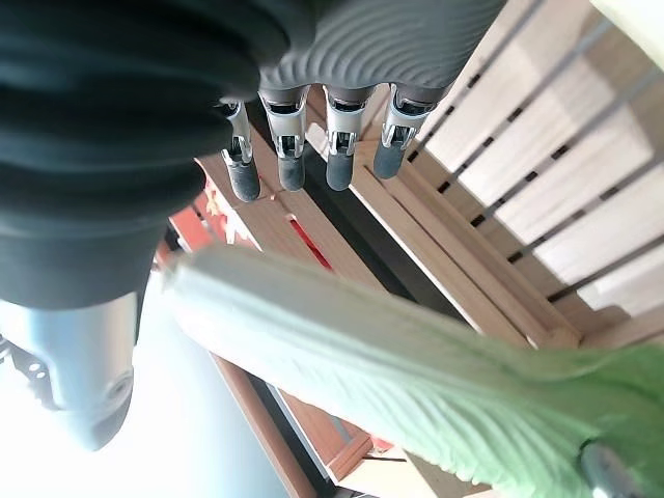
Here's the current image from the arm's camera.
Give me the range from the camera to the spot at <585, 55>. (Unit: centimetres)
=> 39.8 centimetres
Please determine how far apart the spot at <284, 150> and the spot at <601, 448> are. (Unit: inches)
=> 6.6 inches
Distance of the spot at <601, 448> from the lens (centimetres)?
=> 10.5 centimetres
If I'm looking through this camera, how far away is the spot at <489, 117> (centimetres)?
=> 49.2 centimetres
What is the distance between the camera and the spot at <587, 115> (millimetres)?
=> 412 millimetres
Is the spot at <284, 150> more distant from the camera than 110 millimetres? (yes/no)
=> Yes
